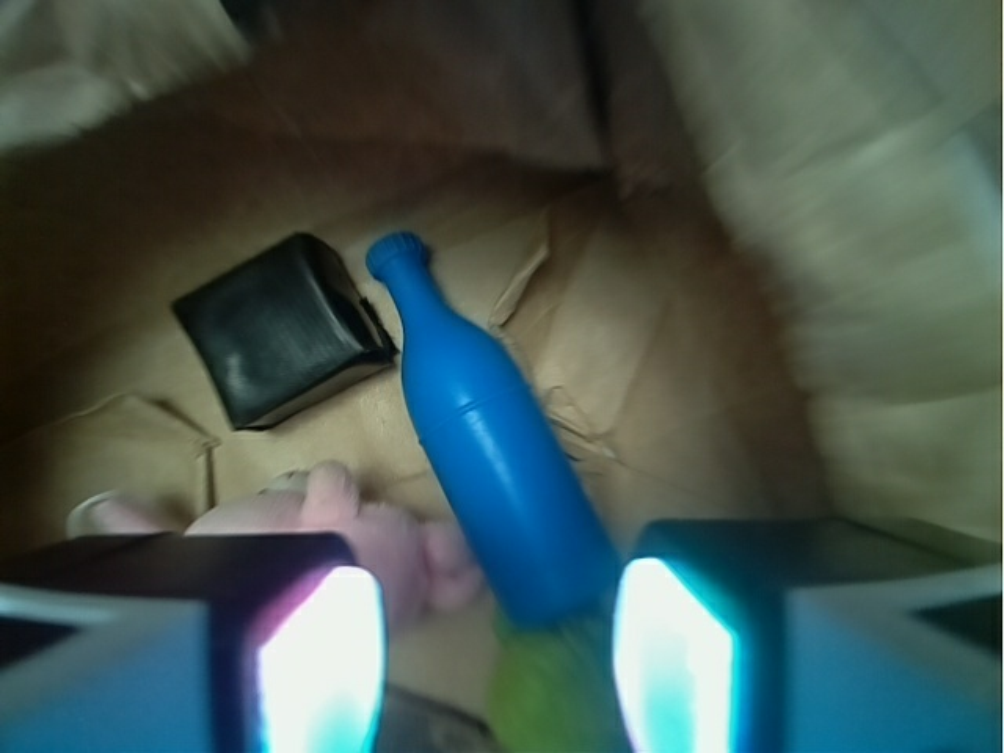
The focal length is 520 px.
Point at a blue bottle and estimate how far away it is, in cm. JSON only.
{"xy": [538, 540], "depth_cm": 12.2}
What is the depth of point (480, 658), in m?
0.148
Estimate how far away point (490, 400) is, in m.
0.130
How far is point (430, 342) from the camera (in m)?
0.137
